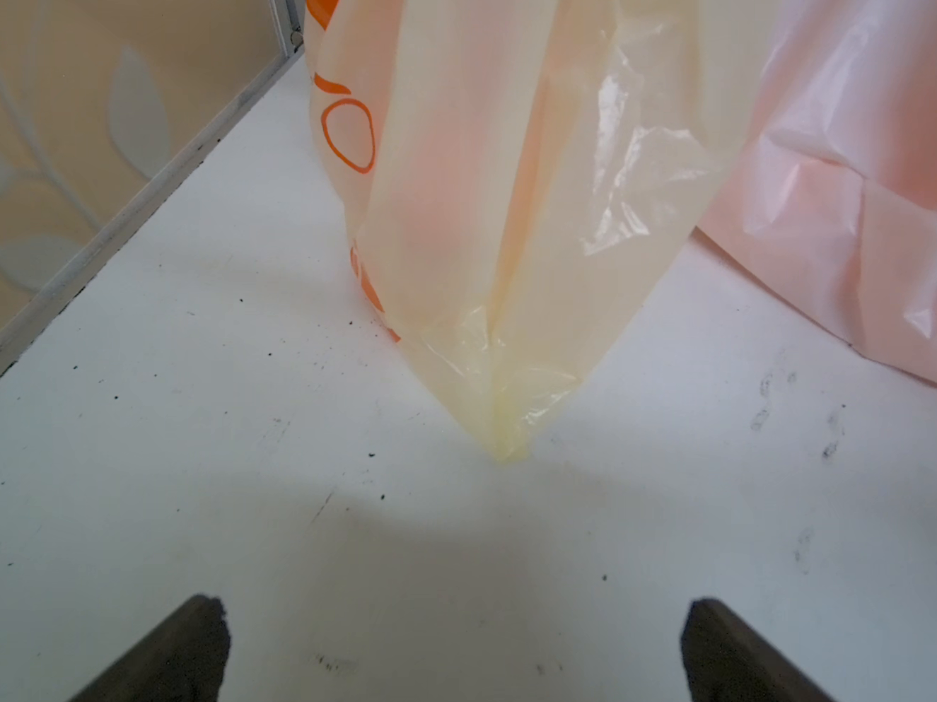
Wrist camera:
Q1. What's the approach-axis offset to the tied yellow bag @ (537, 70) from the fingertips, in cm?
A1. Approx. 7.0 cm.

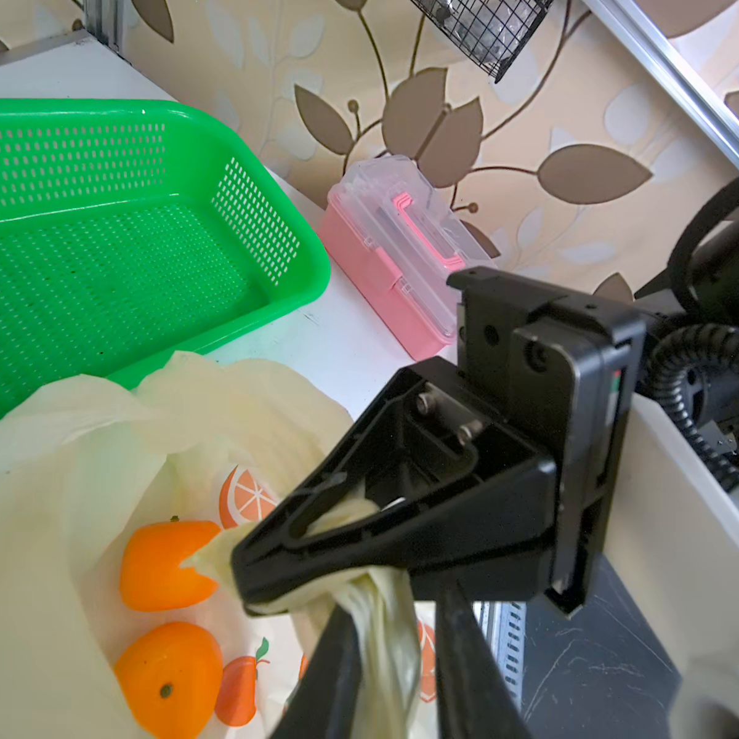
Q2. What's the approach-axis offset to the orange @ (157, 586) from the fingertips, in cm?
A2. Approx. 14.3 cm.

